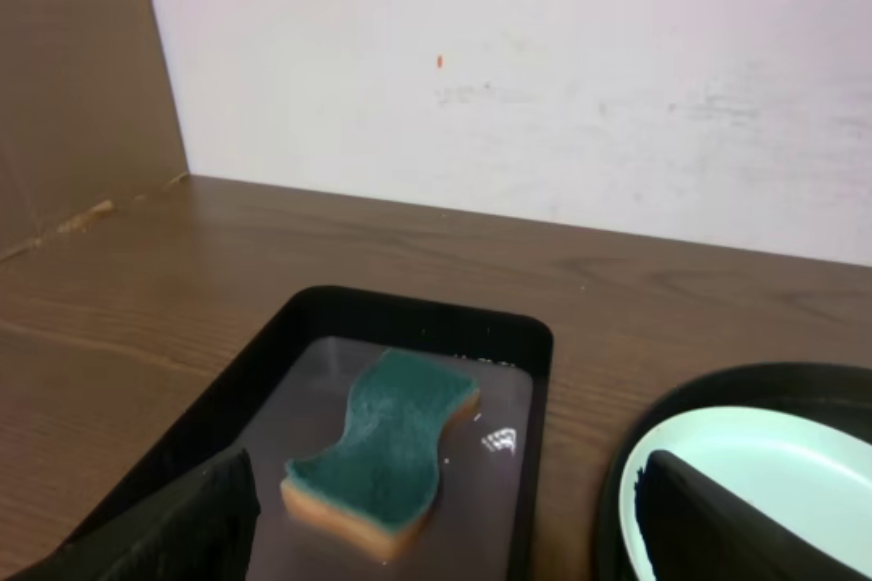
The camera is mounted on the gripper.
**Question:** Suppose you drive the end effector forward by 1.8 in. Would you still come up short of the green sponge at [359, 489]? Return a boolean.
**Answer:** true

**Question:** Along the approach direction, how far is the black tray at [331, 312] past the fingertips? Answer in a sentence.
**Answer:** The forward offset of the black tray at [331, 312] from the gripper's fingertips along the gripper's axis is 10.8 in.

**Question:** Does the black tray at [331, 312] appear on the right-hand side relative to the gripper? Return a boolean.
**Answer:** false

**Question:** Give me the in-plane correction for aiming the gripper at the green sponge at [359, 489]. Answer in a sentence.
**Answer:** To point right at the green sponge at [359, 489], I need to shift 1.7 in left and 4.8 in down.

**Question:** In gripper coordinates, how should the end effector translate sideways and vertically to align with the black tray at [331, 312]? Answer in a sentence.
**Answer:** The sideways and vertical offset from the gripper's axis to the black tray at [331, 312] is 3.4 in left and 4.5 in down.

